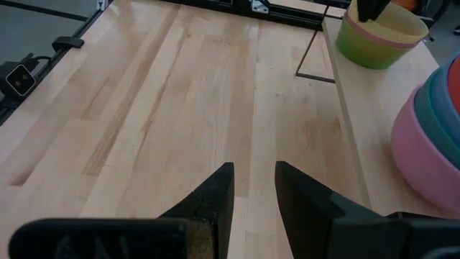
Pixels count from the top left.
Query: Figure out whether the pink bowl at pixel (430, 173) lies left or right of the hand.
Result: The pink bowl at pixel (430, 173) is positioned to the gripper's right.
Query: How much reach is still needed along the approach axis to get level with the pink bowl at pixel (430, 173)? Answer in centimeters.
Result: Depth-wise, along the approach, the pink bowl at pixel (430, 173) lies in front of the fingers by 8.2cm.
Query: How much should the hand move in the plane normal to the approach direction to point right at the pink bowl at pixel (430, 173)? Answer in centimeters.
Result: To line the gripper up with the pink bowl at pixel (430, 173) in its own frame, it should move 16.6cm right and 5.0cm down.
